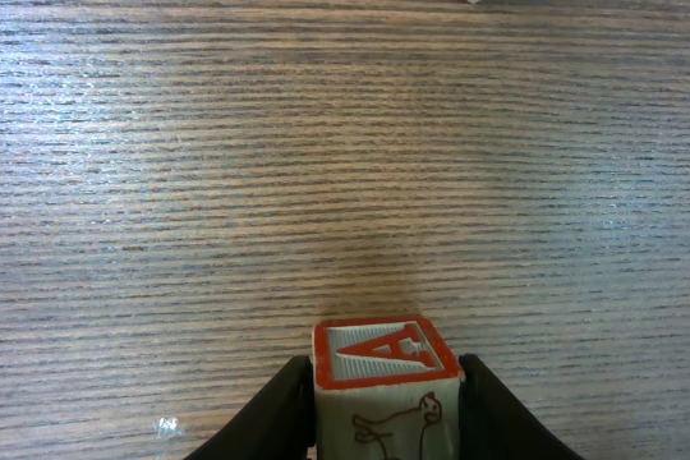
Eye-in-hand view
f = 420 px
1. Gripper-to-small pale wooden cube at <387, 368> alignment offset, please. In cm, please. Tell me briefly.
You'd go 0.1 centimeters to the right and 1.2 centimeters up.
2. Let me know the depth of the small pale wooden cube at <387, 368>. In cm, please. Tell me briefly.
About 8.2 centimeters.
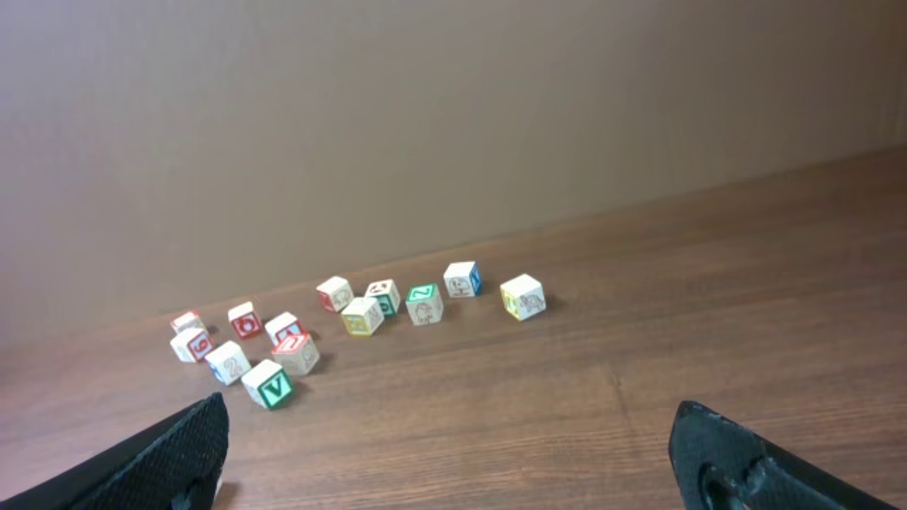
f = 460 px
3. Let me know the depth of the small pale wooden cube at <228, 361>. In cm, please. Tell me briefly.
About 47.4 centimeters.
